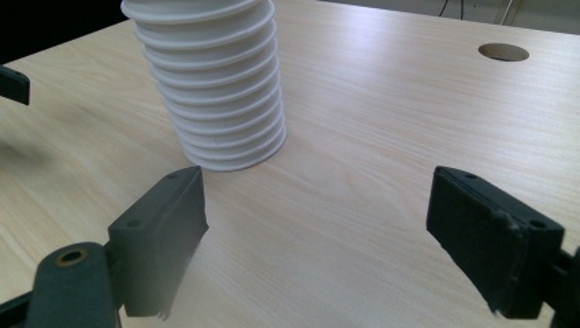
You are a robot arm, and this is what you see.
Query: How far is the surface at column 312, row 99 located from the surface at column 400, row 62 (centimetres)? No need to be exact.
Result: Approximately 12 centimetres.
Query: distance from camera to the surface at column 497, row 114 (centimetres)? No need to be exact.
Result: Somewhere near 25 centimetres.
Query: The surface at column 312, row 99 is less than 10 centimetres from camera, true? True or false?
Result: false
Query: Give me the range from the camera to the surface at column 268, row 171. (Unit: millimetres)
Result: The depth is 221 millimetres.
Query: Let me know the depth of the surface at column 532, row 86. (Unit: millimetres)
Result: 280 millimetres from the camera.
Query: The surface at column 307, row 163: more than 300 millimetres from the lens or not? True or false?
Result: false
